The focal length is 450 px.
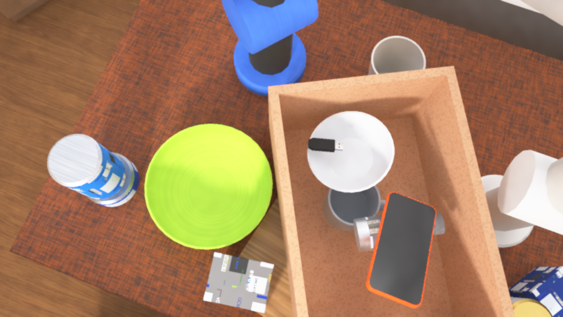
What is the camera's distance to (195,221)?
2.392 feet

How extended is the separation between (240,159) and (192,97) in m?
0.144

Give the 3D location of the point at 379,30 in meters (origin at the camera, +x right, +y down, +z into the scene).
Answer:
(0.180, -0.235, 0.831)

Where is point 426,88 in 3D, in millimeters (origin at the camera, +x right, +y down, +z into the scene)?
(213, -102, 665)

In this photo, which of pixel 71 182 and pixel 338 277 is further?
pixel 338 277

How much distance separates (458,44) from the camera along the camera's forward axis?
826mm

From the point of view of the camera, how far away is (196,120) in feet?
2.561

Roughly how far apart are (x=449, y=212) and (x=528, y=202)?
0.135m

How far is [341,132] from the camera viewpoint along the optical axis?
688 millimetres

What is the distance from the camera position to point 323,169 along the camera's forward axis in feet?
2.206

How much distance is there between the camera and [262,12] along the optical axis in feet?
1.929

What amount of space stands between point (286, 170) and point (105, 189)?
279mm

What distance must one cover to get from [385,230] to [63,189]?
52.1 cm

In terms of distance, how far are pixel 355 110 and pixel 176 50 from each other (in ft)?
1.121

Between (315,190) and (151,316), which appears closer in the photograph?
(315,190)

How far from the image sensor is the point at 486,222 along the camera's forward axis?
0.573 metres

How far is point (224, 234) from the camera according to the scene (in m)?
0.713

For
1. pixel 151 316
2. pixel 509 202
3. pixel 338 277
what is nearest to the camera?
pixel 509 202

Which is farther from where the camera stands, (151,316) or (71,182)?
(151,316)

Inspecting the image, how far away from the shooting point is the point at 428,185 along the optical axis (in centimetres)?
74.4

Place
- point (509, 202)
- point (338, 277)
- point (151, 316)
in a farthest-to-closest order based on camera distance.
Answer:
point (151, 316)
point (338, 277)
point (509, 202)

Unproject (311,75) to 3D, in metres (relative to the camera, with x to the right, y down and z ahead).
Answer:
(0.054, -0.147, 0.805)

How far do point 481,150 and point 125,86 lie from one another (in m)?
0.627
